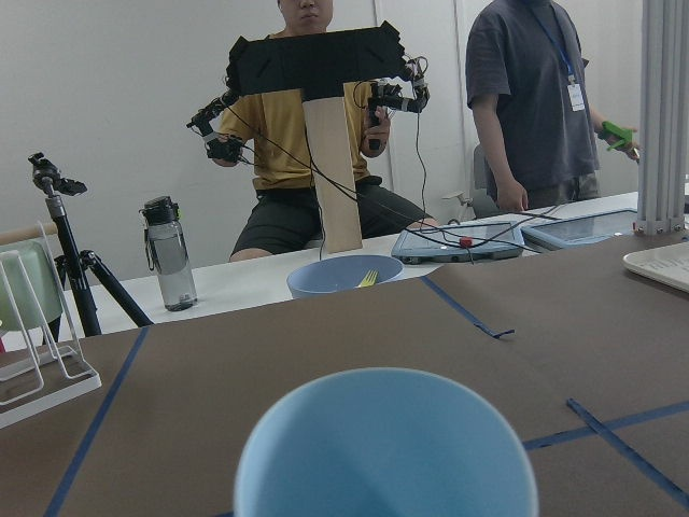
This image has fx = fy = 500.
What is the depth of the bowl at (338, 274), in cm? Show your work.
Actual size ≈ 19.6 cm
Opposite edges: (287, 283), (400, 261)
Size in pixels = √((400 − 287)² + (283 − 261)²) = 115 px
Depth = focal length × actual size ÷ size in pixels = 500 × 19.6 ÷ 115 = 85.2 cm
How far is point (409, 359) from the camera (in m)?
0.509
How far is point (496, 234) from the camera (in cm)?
117.9
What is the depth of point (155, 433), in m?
0.440
